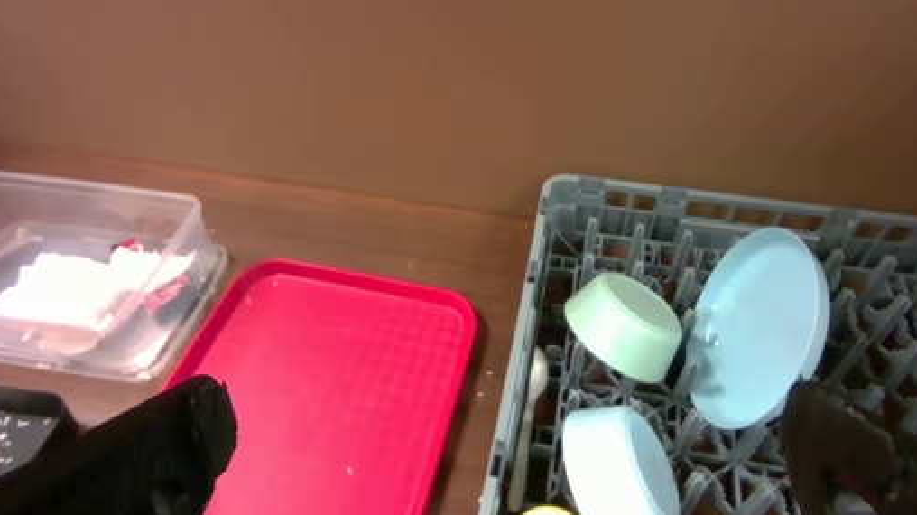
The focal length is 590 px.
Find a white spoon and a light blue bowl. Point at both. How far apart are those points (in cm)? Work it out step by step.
White spoon: pixel (538, 367), depth ≈ 58.4 cm
Light blue bowl: pixel (755, 346), depth ≈ 53.4 cm
Difference across the image ≈ 19.9 cm
Depth difference = 58.4 − 53.4 = 5.0 cm
Straight-line distance = √(difference across the image² + depth difference²) = √(19.9² + 5.0²) = 20.5 cm
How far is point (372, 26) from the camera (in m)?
0.61
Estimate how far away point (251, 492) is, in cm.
53.8
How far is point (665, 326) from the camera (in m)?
0.55
